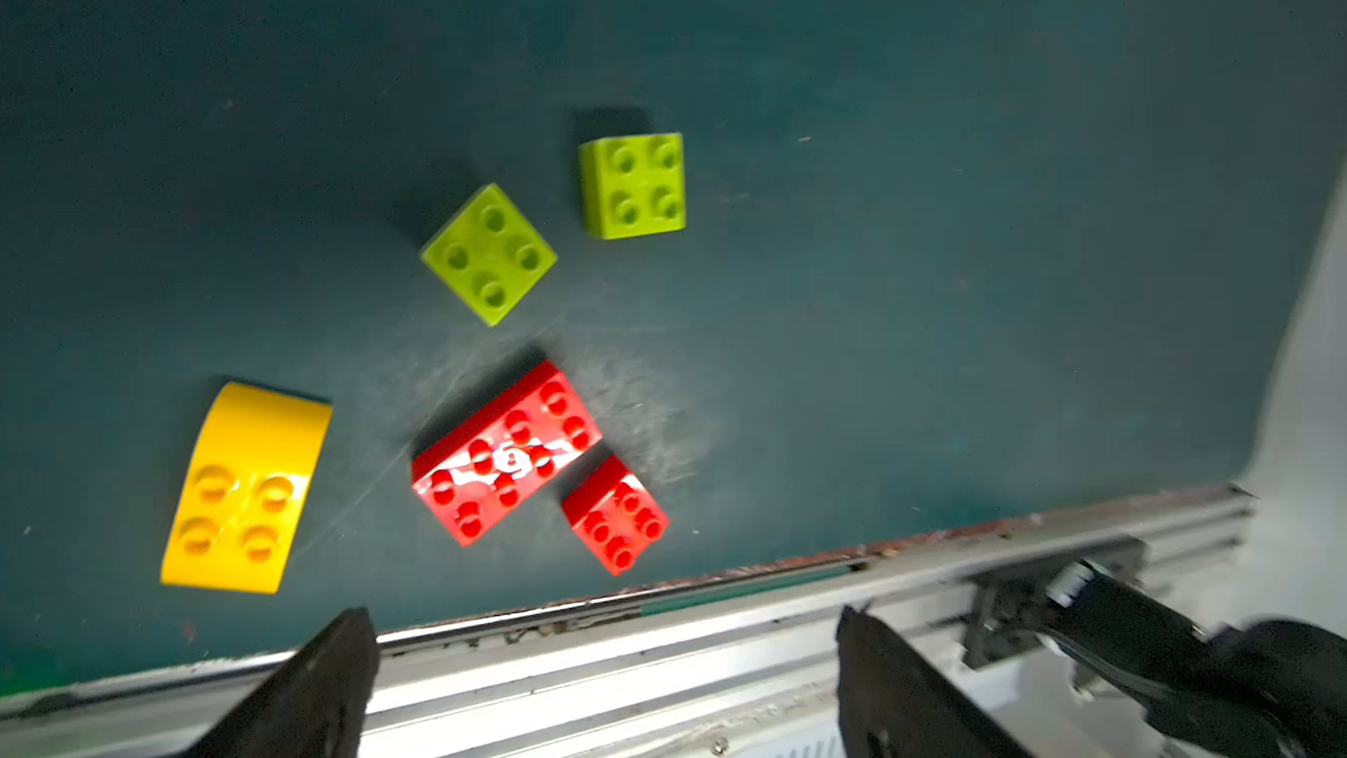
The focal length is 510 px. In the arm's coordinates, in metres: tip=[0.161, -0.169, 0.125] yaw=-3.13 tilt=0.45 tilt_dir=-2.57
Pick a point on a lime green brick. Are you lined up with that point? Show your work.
Lime green brick: at (488, 251)
Spot straight below the gripper: (509, 444)
Offset right in the picture ≈ -0.003 m
Offset up in the picture ≈ 0.062 m
Picture right, in the arm's axes = (cos(yaw), sin(yaw)) = (cos(-3.13), sin(-3.13)) = (-1.000, -0.012)
Picture up, in the arm's axes = (-sin(yaw), cos(yaw)) = (0.012, -1.000)
Move = offset right × picture right + offset up × picture up = -0.003 × (-1.000, -0.012) + 0.062 × (0.012, -1.000) = (0.004, -0.062) m
New position = tip + move = (0.161, -0.169) + (0.004, -0.062) = (0.165, -0.231) m
Length of the move = √(0.004² + (-0.062)²) = 0.062 m
Lined up (within 0.02 m)? 0.062 ≥ 0.02, so no
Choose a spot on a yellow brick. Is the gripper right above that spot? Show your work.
Yellow brick: at (263, 429)
Spot straight below the gripper: (509, 444)
Offset right in the picture ≈ -0.073 m
Offset up in the picture ≈ 0.012 m
Picture right, in the arm's axes = (cos(yaw), sin(yaw)) = (cos(-3.13), sin(-3.13)) = (-1.000, -0.012)
Picture up, in the arm's axes = (-sin(yaw), cos(yaw)) = (0.012, -1.000)
Move = offset right × picture right + offset up × picture up = -0.073 × (-1.000, -0.012) + 0.012 × (0.012, -1.000) = (0.073, -0.011) m
New position = tip + move = (0.161, -0.169) + (0.073, -0.011) = (0.234, -0.180) m
Length of the move = √(0.073² + (-0.011)²) = 0.074 m
Lined up (within 0.02 m)? 0.074 ≥ 0.02, so no
